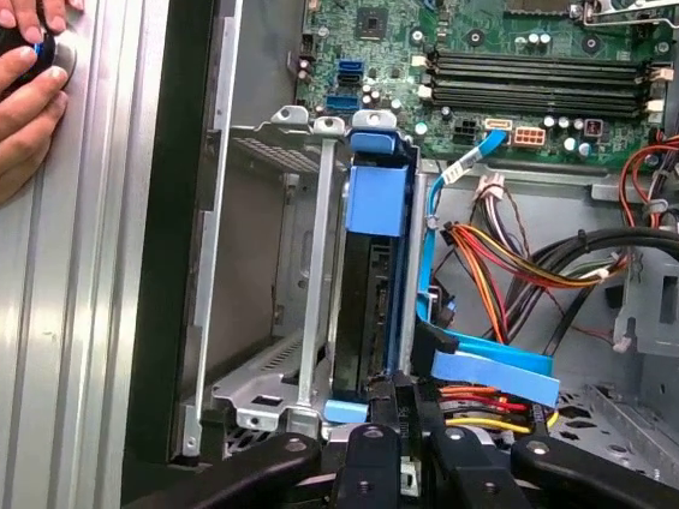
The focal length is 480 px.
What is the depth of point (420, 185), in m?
0.19
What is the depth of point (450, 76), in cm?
31.5
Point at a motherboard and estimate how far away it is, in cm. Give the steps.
Position in the image: (466, 34)
Opposite edges: (304, 33), (671, 53)
Apparent size = sqrt((671 - 304)^2 + (53 - 33)^2) = 368 px
Real size ≈ 24.1 cm
Distance from the camera = focal length * real size / apparent size = 480 * 24.1 / 368 = 31.4 cm
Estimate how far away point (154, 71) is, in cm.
37.0
